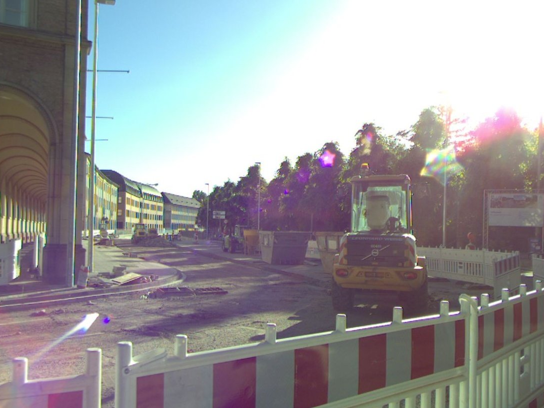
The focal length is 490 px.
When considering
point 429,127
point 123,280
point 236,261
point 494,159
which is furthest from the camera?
point 429,127

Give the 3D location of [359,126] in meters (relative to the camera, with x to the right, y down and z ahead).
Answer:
(7.59, -6.51, 44.69)

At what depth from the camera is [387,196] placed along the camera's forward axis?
10.3m

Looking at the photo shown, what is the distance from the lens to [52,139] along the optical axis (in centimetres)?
1211

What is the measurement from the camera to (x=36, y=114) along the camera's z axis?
40.0 feet

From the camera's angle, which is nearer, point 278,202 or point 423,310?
point 423,310

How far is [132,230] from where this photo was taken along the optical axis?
5926cm

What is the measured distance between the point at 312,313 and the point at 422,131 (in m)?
30.9

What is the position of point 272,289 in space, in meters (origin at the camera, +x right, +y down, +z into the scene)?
(-0.01, 2.24, 13.45)

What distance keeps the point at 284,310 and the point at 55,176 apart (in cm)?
673

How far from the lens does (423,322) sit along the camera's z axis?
8033mm

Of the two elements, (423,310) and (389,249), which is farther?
(423,310)

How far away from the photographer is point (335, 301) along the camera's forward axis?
10343 mm

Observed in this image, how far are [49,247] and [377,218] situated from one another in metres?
7.93

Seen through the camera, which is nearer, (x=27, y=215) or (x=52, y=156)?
(x=52, y=156)

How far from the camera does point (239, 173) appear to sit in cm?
7789

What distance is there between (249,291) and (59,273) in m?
4.89

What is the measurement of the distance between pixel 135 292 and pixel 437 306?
7.16 meters

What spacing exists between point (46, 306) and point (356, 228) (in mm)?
6480

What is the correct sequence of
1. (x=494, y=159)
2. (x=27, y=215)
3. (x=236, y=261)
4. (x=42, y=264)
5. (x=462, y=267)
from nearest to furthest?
1. (x=42, y=264)
2. (x=462, y=267)
3. (x=236, y=261)
4. (x=494, y=159)
5. (x=27, y=215)

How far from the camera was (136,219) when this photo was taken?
5979 cm

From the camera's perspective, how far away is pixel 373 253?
9.40 m

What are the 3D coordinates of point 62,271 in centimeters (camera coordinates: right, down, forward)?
(-522, 161, 1185)
